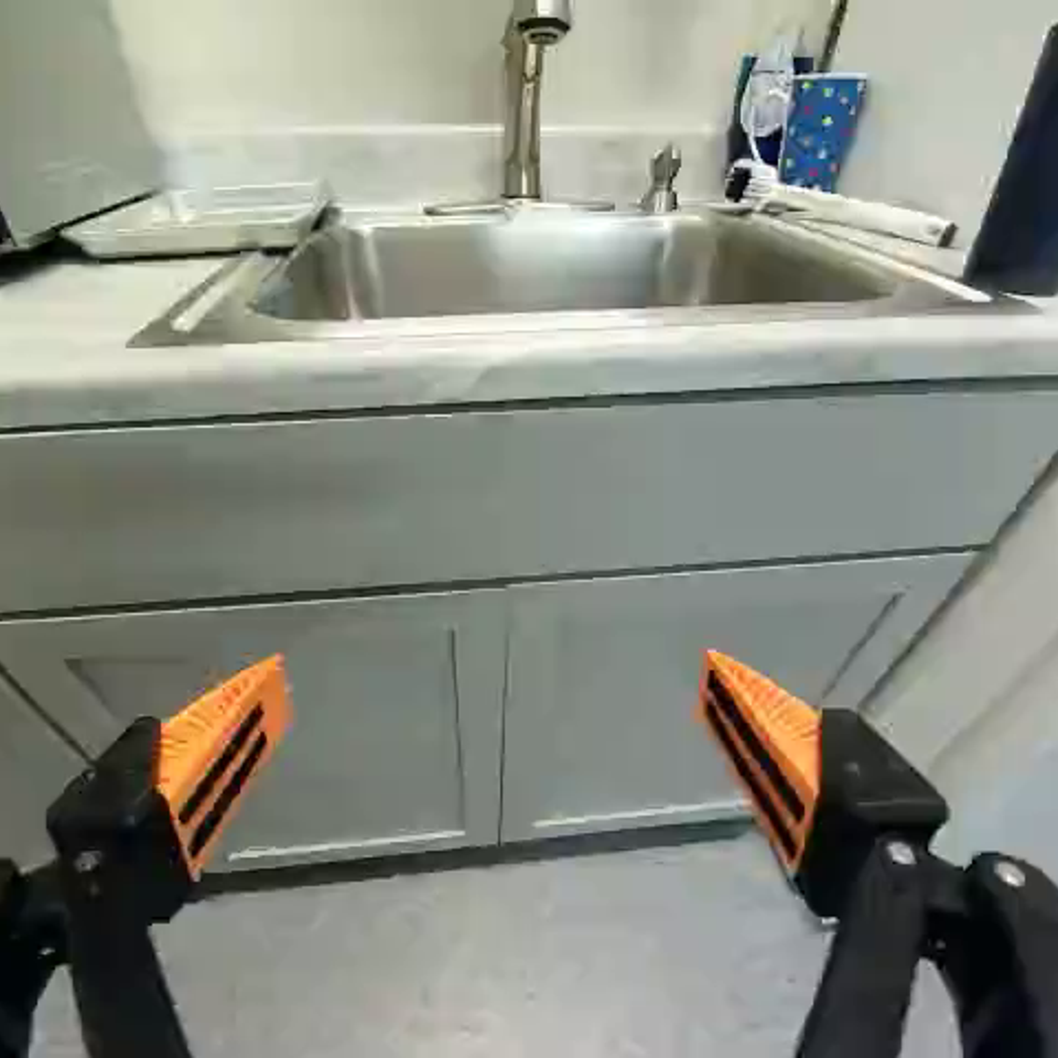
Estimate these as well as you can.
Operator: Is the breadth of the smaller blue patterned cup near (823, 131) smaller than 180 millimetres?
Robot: yes
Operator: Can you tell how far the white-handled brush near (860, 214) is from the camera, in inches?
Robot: 23.4 inches
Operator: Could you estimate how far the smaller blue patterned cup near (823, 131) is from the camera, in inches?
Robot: 24.7 inches
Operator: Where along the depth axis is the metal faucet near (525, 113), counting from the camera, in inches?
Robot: 25.0 inches
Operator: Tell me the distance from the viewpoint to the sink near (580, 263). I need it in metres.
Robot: 0.714 metres
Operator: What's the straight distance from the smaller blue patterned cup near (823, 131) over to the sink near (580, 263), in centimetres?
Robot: 31.8 centimetres
